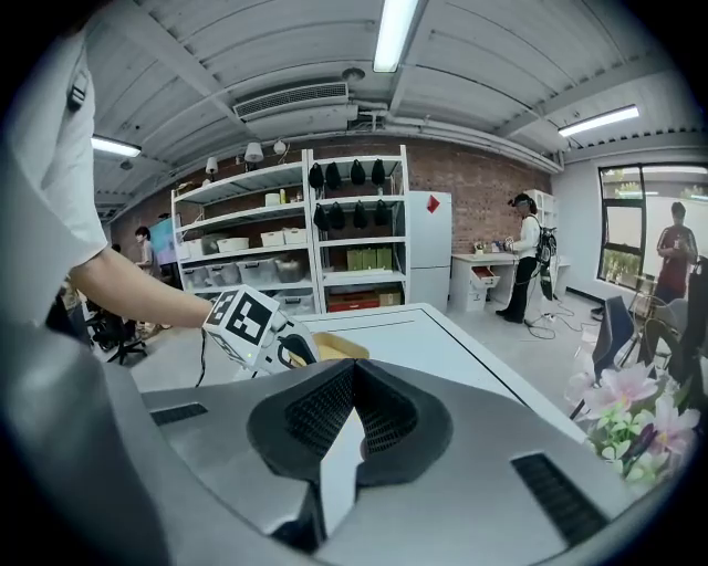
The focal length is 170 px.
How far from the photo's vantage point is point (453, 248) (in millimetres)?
2539

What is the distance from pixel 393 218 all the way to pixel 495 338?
205.3 cm

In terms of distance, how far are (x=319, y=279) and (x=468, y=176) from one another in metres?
2.901

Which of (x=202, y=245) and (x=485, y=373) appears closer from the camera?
(x=485, y=373)

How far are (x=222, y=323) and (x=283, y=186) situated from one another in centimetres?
258.2

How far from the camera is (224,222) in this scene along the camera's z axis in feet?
6.429

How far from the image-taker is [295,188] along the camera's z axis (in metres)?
2.210

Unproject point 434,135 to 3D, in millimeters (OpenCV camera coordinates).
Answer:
(1166, -2075, 1892)

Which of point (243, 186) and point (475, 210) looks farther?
point (475, 210)

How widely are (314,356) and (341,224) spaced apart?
1.583 metres

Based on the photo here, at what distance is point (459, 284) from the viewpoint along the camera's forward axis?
2298 millimetres

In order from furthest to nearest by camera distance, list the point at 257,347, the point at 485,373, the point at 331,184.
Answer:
the point at 331,184, the point at 485,373, the point at 257,347

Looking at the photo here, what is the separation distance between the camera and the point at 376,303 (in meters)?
2.164

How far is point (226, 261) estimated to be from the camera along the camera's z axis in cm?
188.4

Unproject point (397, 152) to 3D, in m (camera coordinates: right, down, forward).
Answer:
(0.647, -1.884, 2.155)

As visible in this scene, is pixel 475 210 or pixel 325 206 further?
pixel 475 210

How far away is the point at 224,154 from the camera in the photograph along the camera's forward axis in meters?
1.899

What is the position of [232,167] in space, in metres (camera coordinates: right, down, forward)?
(-2.023, -1.807, 2.118)

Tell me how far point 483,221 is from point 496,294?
4.233 ft

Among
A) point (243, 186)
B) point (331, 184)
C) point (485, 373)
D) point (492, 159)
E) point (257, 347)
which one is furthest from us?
point (492, 159)

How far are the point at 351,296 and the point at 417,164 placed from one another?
7.399 ft

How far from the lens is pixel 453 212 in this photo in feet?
7.860

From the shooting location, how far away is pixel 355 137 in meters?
2.085
